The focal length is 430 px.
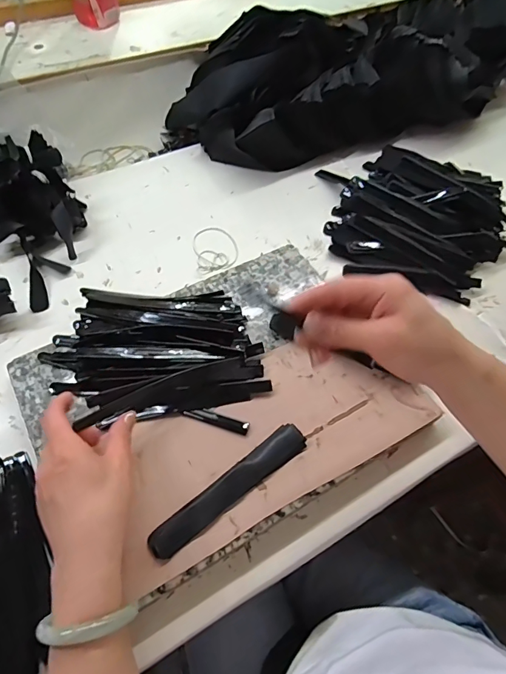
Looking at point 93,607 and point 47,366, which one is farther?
point 47,366

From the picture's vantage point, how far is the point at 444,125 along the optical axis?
0.764 meters

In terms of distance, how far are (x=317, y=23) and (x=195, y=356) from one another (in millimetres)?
615

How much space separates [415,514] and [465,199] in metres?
0.802

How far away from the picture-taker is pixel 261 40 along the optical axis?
66.8 centimetres

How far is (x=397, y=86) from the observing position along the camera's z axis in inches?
27.37

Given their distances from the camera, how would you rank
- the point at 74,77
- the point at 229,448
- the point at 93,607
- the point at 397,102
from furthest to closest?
the point at 397,102 → the point at 74,77 → the point at 229,448 → the point at 93,607

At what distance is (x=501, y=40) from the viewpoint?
0.714 meters

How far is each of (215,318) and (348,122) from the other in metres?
0.439

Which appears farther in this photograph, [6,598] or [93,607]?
[6,598]

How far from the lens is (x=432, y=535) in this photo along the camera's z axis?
108.5 centimetres

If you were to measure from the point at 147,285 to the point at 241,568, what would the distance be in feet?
1.124

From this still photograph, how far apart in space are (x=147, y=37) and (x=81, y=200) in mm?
328

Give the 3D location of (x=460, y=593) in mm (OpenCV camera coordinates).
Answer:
(477, 595, 1038)

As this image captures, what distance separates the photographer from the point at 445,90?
68.9 centimetres

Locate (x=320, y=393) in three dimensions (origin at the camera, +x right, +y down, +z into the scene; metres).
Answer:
(0.071, 0.059, 0.460)

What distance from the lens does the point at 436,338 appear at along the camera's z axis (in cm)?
31.0

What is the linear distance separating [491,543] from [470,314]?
2.653 ft

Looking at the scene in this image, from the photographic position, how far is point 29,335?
49.4 centimetres

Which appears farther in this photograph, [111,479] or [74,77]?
[74,77]

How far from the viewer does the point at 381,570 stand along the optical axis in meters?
0.505

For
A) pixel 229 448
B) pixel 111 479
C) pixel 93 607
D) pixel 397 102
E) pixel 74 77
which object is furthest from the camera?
pixel 397 102

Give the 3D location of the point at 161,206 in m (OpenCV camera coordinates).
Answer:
(-0.138, -0.197, 0.627)
